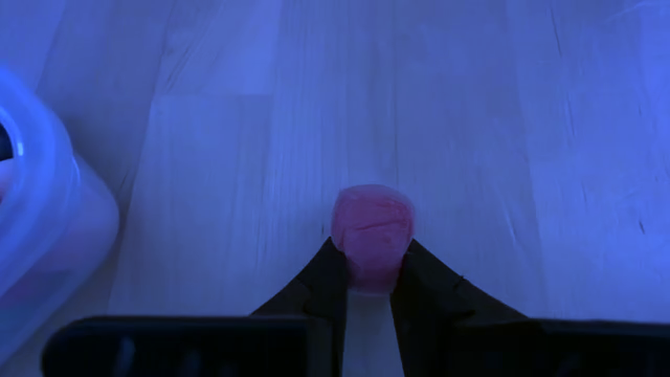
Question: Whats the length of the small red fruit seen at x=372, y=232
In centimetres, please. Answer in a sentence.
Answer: Lengthwise, the small red fruit seen at x=372, y=232 comes in at around 2.9 centimetres.

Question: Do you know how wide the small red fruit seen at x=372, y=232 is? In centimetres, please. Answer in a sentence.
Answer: The true width of the small red fruit seen at x=372, y=232 is 2.1 centimetres.

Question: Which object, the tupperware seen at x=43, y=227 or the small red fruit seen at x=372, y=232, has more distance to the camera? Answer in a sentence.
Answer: Seen from the camera, of the tupperware seen at x=43, y=227 and the small red fruit seen at x=372, y=232 the further one is the small red fruit.

